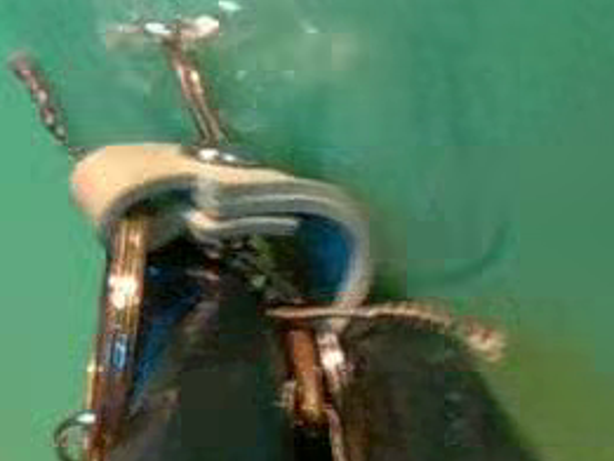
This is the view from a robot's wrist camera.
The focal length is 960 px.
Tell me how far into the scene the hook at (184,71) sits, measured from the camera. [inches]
3.8in.
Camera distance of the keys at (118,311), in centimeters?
9.4cm.
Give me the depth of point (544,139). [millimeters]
84mm.
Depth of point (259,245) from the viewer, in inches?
3.9in.
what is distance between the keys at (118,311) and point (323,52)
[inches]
1.3in.
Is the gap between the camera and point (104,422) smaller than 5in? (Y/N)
Y.
